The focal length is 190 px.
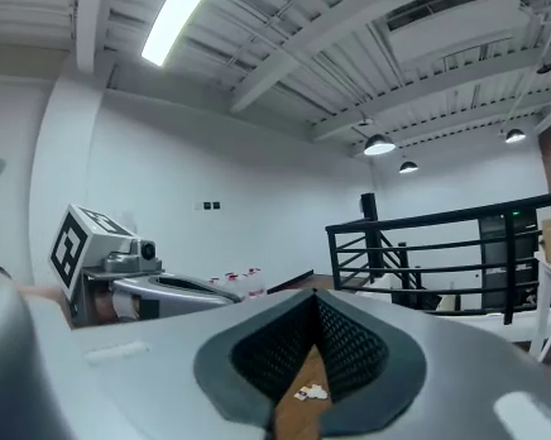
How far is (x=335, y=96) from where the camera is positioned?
2722 mm

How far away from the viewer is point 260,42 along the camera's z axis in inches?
63.64

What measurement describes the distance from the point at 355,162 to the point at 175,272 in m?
5.258

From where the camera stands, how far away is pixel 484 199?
11.816ft

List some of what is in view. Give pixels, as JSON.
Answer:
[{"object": "scraps", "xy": [311, 392]}]

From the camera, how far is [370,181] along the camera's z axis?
19.475 ft

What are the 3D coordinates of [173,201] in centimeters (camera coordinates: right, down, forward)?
(-119.3, -18.8, 218.4)

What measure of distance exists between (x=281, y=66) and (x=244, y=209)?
6.259 ft

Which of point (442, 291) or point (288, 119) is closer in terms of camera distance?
point (442, 291)

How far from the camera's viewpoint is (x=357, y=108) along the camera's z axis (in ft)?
9.672

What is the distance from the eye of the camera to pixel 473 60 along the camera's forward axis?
1241 mm

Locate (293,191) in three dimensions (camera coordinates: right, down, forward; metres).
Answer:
(0.324, -0.515, 3.441)

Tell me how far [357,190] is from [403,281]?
2.833 meters

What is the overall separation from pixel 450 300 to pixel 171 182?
20.799 feet

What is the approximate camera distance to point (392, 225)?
1.321 meters

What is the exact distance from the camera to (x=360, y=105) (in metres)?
2.876

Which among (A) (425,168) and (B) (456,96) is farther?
(A) (425,168)
